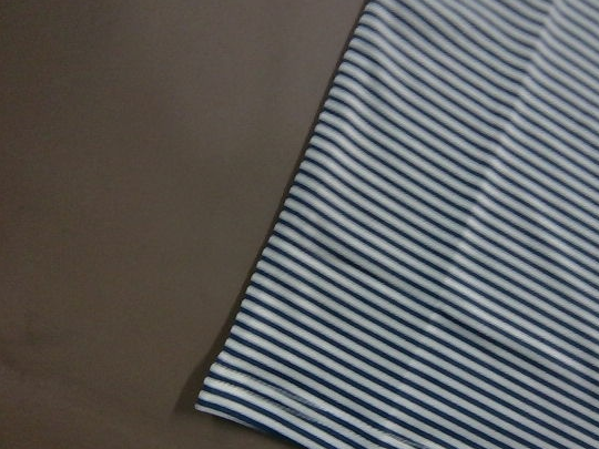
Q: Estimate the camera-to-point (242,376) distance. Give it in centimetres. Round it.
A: around 23 centimetres
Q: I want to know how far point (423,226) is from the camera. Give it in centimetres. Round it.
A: around 25 centimetres
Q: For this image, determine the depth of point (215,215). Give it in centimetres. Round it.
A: around 23 centimetres
